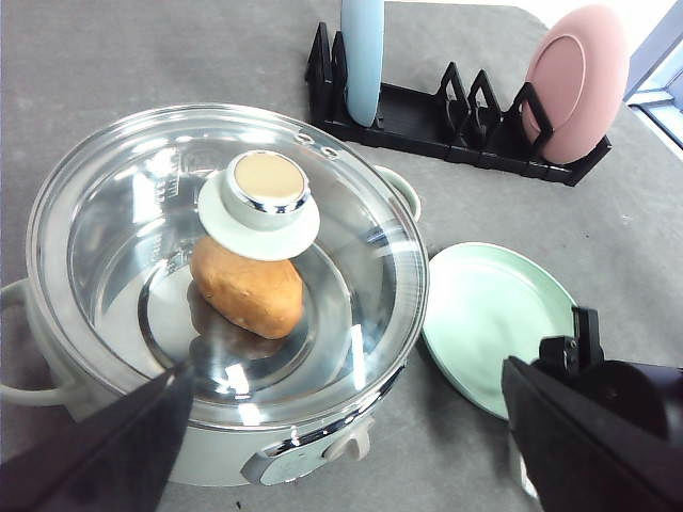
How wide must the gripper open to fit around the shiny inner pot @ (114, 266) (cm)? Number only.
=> 23.7
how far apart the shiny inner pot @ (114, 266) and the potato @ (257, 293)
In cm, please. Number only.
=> 11.0
